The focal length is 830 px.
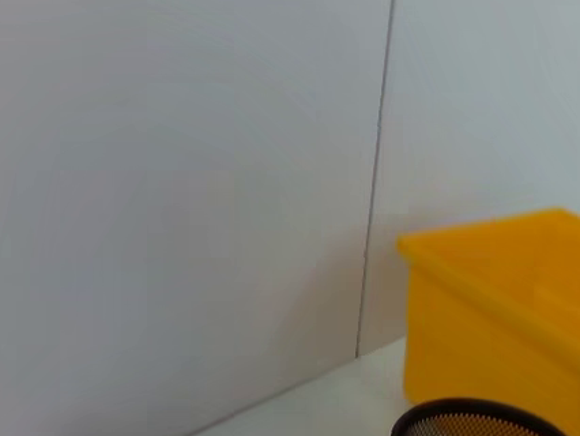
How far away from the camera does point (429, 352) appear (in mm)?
545

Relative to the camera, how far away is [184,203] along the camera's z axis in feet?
1.533

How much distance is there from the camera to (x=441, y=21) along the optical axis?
577 mm

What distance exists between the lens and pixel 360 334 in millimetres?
625

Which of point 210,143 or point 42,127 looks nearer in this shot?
point 42,127

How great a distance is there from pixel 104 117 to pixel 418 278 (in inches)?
9.17

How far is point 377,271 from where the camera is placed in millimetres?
616

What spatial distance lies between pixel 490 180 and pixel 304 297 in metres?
0.206

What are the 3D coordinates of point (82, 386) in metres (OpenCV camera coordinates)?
(-0.116, 0.094, 0.457)

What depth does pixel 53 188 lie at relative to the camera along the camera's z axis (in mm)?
405

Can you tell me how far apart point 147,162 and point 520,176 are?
380 mm

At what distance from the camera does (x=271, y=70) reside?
1.586ft

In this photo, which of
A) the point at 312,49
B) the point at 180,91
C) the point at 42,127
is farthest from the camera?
the point at 312,49

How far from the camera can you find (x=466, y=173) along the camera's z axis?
655mm

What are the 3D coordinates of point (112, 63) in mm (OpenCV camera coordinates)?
(-88, -76, 407)

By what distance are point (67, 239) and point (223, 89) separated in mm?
121

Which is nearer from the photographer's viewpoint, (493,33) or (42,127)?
(42,127)

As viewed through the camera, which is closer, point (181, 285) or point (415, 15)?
point (181, 285)

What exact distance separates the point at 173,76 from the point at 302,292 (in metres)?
0.193

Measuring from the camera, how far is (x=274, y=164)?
0.508m

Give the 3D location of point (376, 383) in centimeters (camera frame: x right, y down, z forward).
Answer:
(6.2, 11.9, 59.9)

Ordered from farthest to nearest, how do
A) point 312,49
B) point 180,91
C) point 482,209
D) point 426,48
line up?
point 482,209 > point 426,48 > point 312,49 > point 180,91

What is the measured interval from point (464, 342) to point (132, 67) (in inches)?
10.11
